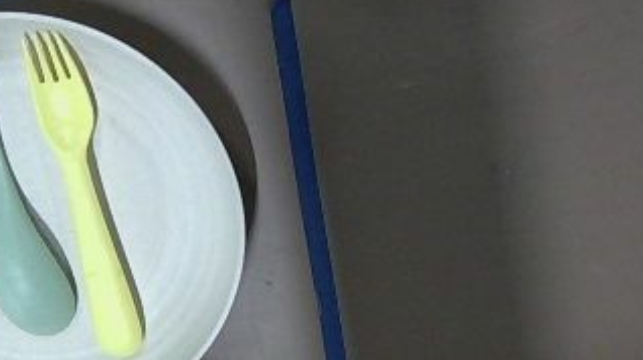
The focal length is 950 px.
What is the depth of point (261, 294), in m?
0.461
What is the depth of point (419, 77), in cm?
43.0
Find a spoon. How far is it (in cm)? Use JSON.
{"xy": [27, 276], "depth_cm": 44.5}
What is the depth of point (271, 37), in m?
0.424
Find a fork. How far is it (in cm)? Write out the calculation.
Position in the image: (57, 83)
Endpoints: (46, 34), (131, 355)
Apparent span = √((131 − 46)² + (355 − 34)²) = 332 px
Physical span ≈ 15.7 cm
Distance = focal length × physical span / apparent span = 950 × 15.7 / 332 = 44.9 cm
